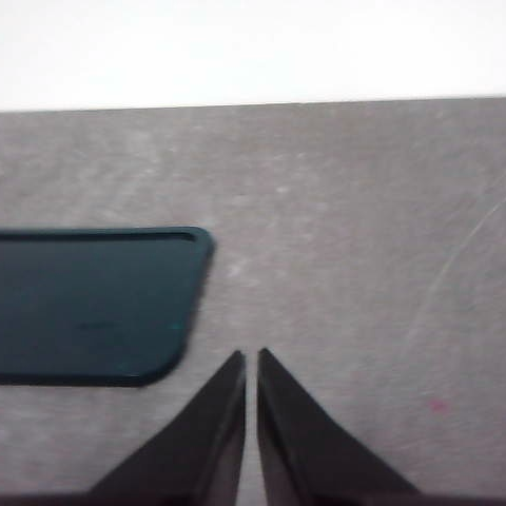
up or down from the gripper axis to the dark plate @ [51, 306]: down
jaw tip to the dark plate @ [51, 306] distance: 247 mm
